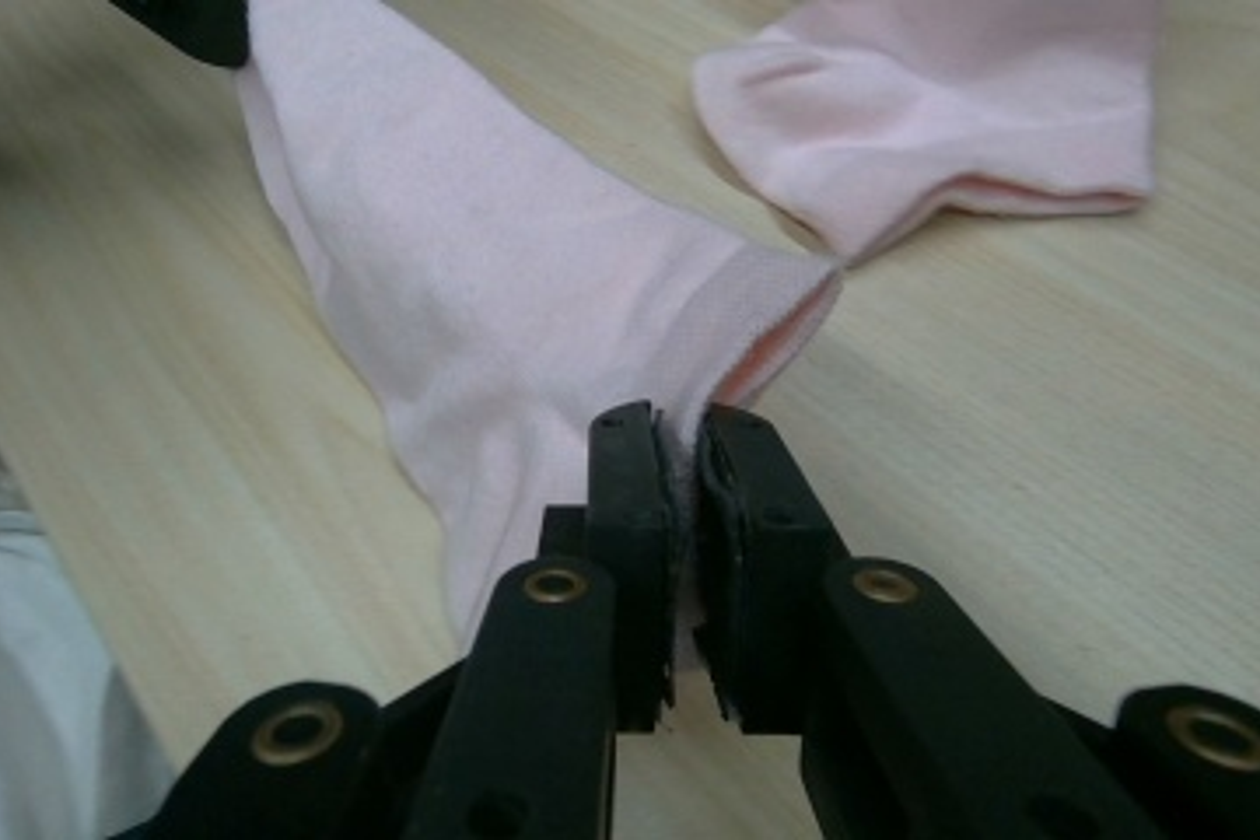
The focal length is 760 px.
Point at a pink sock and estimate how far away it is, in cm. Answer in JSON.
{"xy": [894, 110], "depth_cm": 17.5}
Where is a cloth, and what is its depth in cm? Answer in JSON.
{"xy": [12, 754], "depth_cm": 19.2}
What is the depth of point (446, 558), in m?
0.151
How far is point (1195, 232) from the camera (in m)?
0.150
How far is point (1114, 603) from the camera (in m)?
0.127
